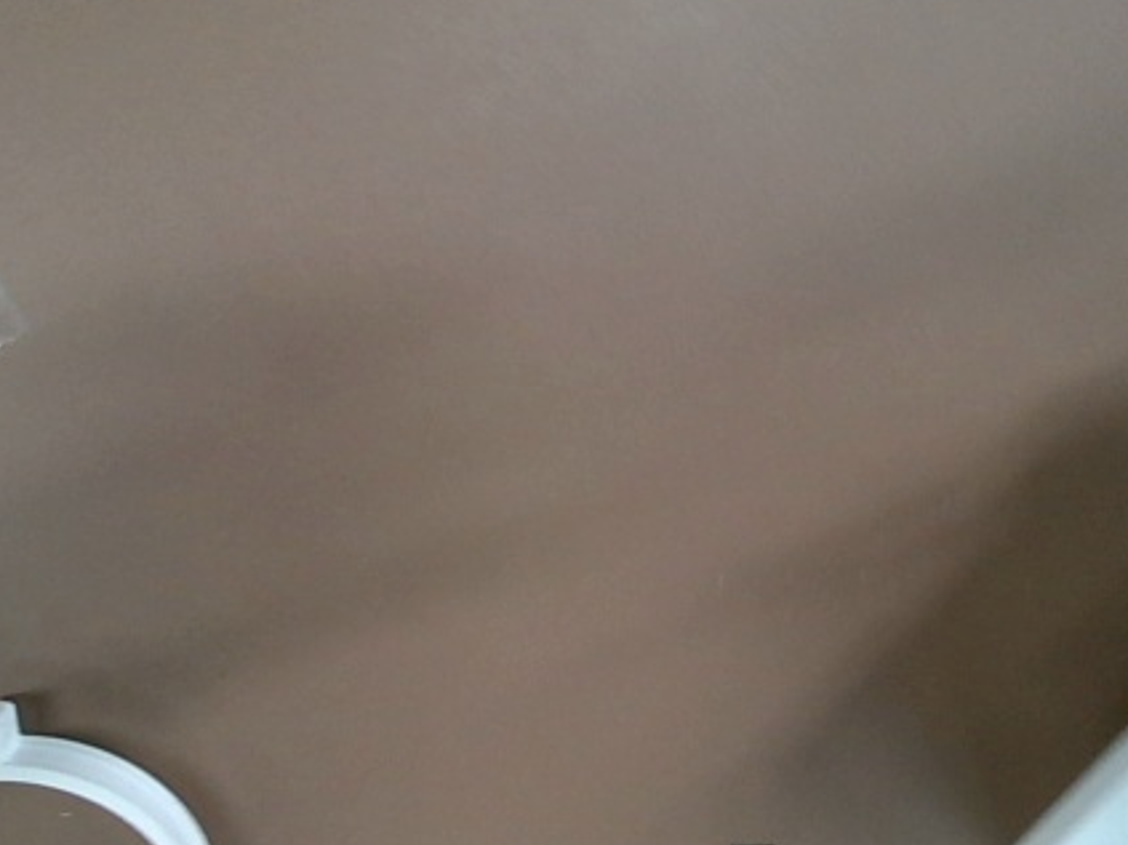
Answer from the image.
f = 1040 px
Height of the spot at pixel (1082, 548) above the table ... 0 millimeters
